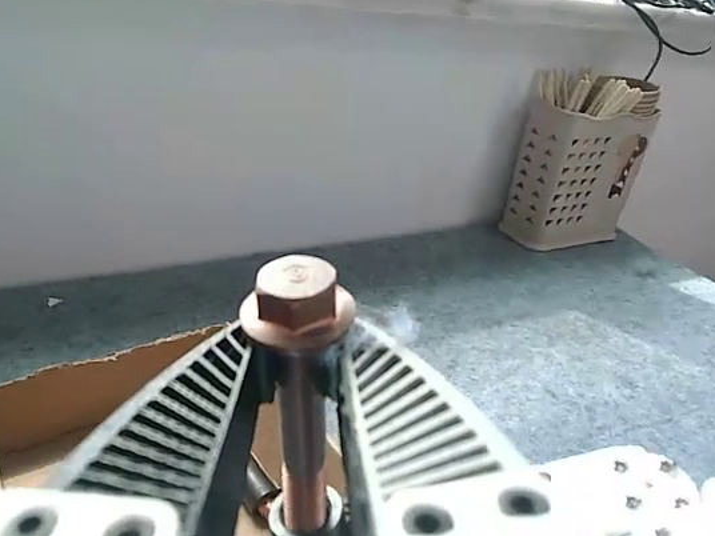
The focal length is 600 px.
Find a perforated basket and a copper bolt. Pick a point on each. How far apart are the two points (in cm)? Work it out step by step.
Perforated basket: at (572, 166), depth ~ 63.7 cm
Copper bolt: at (300, 423), depth ~ 12.5 cm
Offset across the image ~ 29.4 cm
Depth offset = 63.7 - 12.5 = 51.2 cm
Total distance = sqrt(offset across the image**2 + depth offset**2) = sqrt(29.4**2 + 51.2**2) = 59.0 cm
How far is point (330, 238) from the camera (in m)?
0.624
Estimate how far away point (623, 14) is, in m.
0.619
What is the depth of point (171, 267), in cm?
54.6
